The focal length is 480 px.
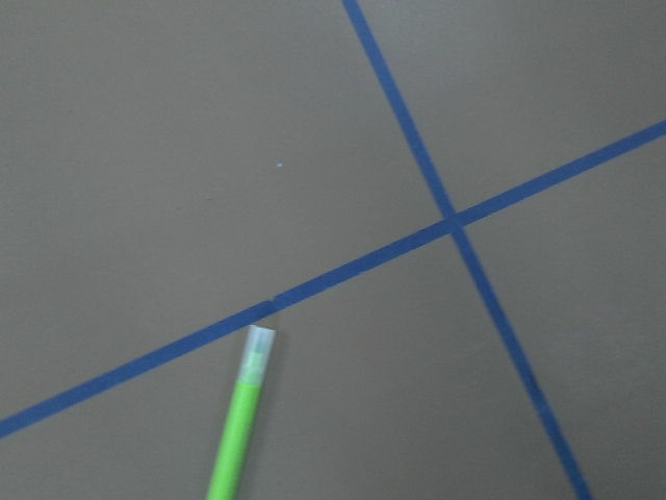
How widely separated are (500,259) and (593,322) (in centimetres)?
7.9

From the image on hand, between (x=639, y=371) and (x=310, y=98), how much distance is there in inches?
11.69

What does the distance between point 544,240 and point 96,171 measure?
0.306 m

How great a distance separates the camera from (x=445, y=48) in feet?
1.121

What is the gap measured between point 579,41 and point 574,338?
0.704ft

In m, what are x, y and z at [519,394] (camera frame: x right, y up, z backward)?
(0.127, -0.096, -0.328)

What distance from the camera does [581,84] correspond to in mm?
349

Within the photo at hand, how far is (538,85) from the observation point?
346 mm

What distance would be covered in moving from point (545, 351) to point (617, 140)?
162 millimetres

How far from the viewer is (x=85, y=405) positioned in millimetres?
303

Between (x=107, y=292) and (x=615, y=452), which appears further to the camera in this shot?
(x=615, y=452)

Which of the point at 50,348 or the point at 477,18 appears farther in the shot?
the point at 477,18

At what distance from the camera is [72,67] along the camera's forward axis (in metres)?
0.317

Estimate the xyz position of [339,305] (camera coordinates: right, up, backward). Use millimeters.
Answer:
(4, -36, -321)

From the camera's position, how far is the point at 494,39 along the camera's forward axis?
1.134 ft

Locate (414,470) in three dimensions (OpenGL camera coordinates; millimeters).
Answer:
(54, -144, -318)

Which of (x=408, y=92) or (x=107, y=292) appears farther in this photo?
(x=408, y=92)

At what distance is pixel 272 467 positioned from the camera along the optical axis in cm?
31.0

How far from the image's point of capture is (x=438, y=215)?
33.2 centimetres

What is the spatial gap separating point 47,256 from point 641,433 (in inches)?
16.36

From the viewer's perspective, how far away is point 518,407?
327 millimetres
